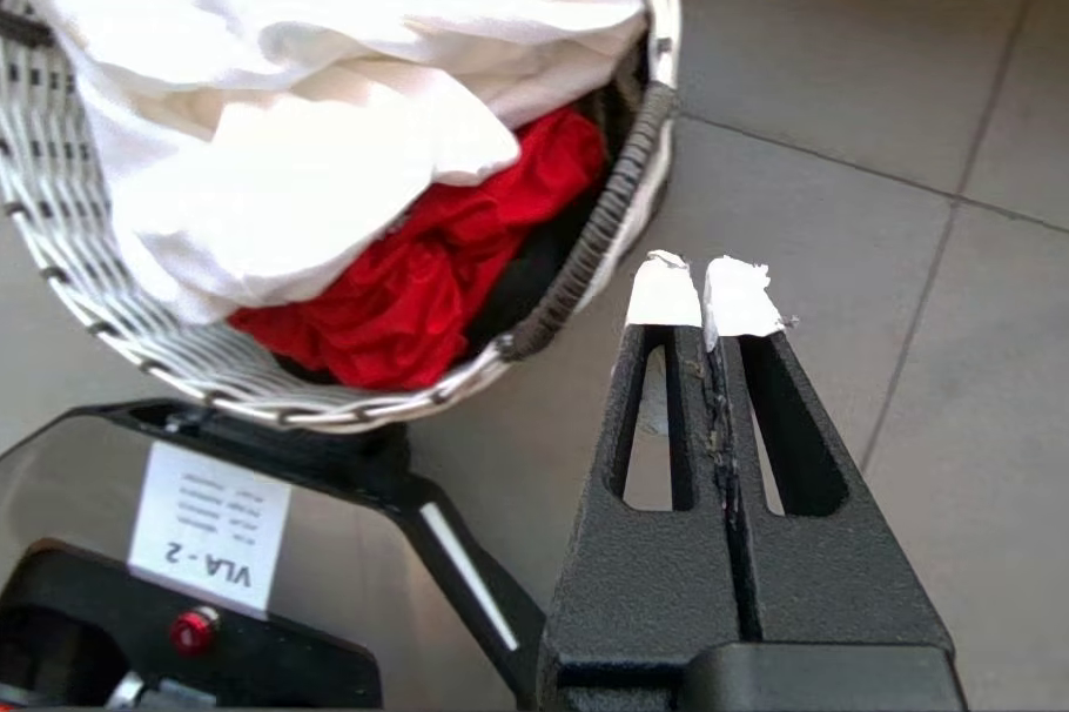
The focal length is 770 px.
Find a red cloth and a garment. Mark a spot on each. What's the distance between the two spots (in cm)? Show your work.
Red cloth: pixel (376, 333), depth: about 37.5 cm
Garment: pixel (318, 68), depth: about 31.6 cm
Offset in the image plane: about 11.1 cm
Depth offset = 37.5 - 31.6 = 5.9 cm
Straight-line distance = sqrt(offset in the image plane^2 + depth offset^2) = sqrt(11.1^2 + 5.9^2) = 12.6 cm
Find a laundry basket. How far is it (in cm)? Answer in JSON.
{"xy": [203, 360], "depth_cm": 43.5}
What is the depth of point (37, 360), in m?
0.825
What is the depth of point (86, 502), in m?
0.522
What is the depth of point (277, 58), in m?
0.304
